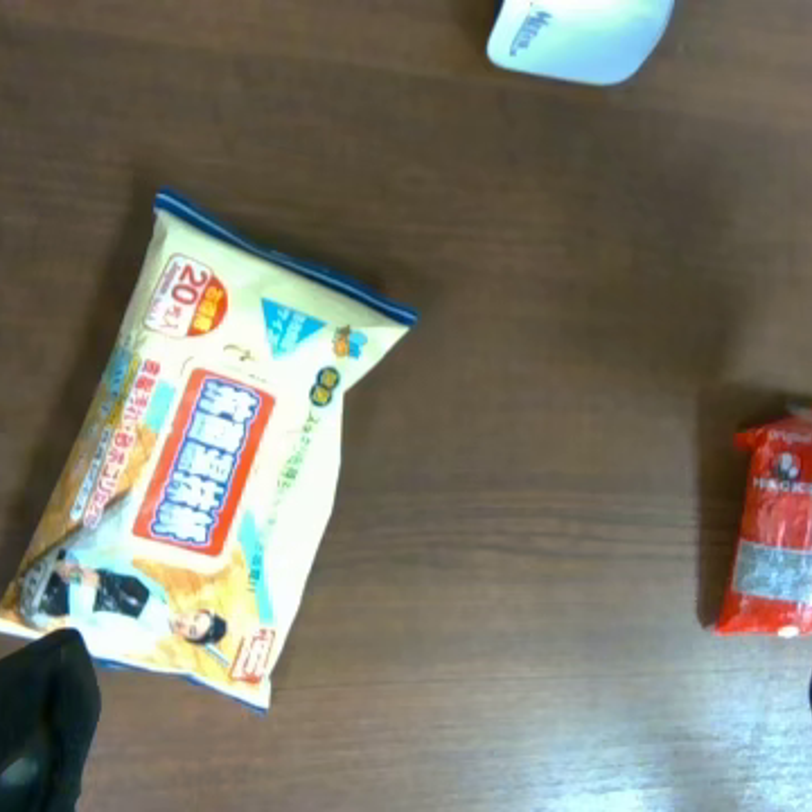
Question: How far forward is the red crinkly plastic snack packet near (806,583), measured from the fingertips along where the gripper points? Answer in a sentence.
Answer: The approach depth from the fingertips to the red crinkly plastic snack packet is about 26.2 centimeters.

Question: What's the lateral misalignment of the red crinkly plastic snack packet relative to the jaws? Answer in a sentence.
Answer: Seen from the wrist camera, the red crinkly plastic snack packet is offset from the fingertips by 20.0 centimeters right.

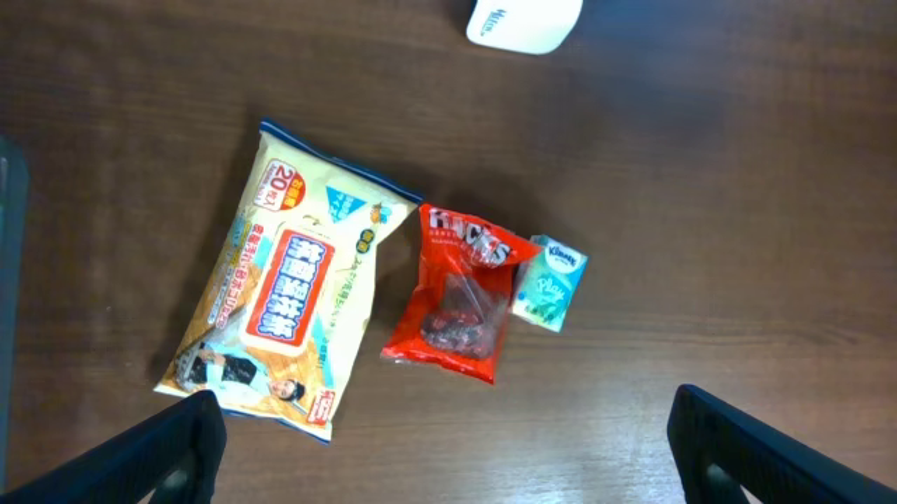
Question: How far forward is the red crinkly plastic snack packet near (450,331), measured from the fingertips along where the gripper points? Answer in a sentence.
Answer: The approach depth from the fingertips to the red crinkly plastic snack packet is about 22.7 centimeters.

